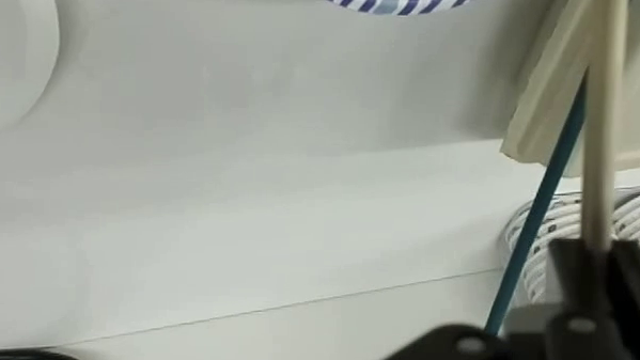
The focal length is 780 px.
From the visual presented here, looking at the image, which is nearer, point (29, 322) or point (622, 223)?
point (29, 322)

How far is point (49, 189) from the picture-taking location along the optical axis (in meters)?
0.484

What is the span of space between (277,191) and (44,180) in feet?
0.457

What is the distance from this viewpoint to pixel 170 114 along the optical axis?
1.482 ft

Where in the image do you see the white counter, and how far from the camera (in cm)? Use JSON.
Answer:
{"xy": [208, 175], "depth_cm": 50.6}

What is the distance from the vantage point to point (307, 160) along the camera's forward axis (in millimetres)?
515

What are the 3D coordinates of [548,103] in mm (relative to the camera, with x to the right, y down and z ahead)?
(127, -43, 425)

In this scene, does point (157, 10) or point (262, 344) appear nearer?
point (157, 10)

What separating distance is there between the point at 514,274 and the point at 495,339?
289 mm

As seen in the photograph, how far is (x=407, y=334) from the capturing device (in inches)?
27.09

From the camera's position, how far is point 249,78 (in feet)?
1.443

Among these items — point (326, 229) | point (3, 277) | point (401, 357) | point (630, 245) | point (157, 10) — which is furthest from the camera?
point (326, 229)

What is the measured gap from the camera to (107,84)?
42.4cm

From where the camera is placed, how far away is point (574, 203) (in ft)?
2.061

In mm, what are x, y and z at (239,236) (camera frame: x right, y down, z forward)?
(-55, 40, 571)

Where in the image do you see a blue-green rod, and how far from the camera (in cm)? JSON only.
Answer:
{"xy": [546, 197], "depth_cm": 37.7}

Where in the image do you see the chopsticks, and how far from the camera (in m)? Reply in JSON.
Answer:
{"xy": [610, 36], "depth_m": 0.149}

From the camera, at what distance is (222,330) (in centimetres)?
67.0

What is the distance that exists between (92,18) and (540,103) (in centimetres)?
23.1

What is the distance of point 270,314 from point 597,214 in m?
0.545
